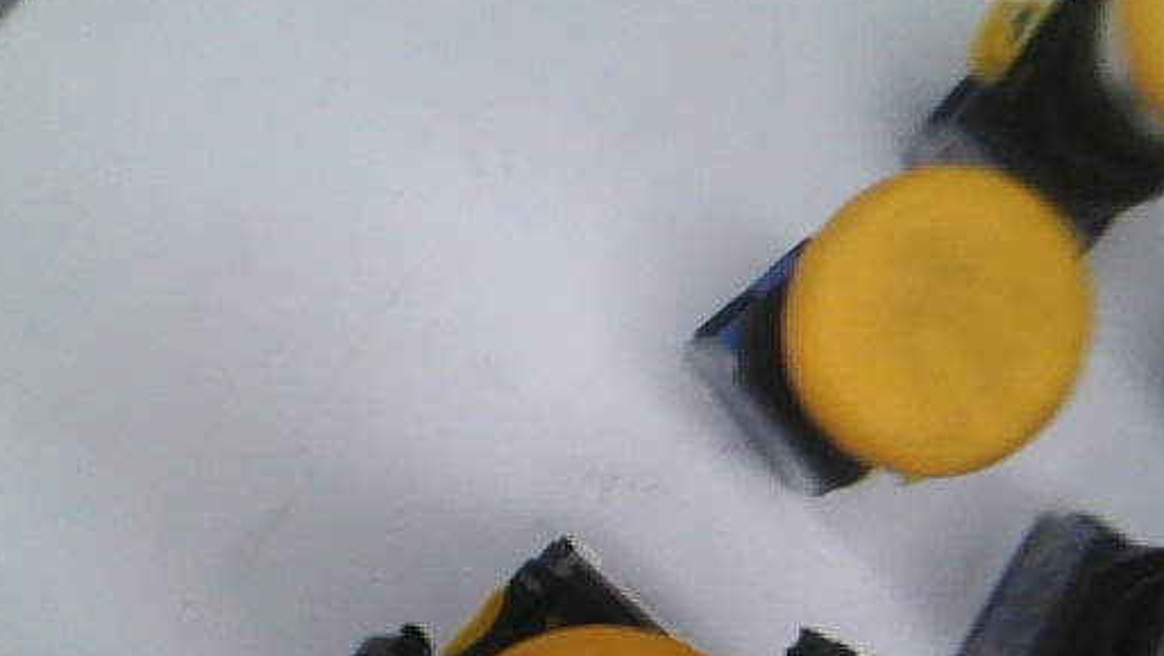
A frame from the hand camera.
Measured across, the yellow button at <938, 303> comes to 40 mm.
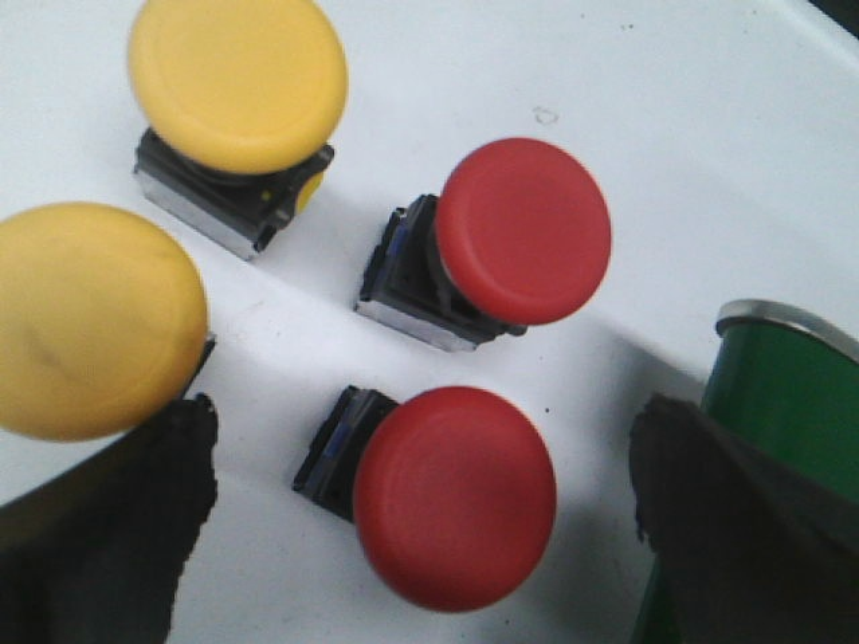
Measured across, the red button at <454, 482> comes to 38 mm.
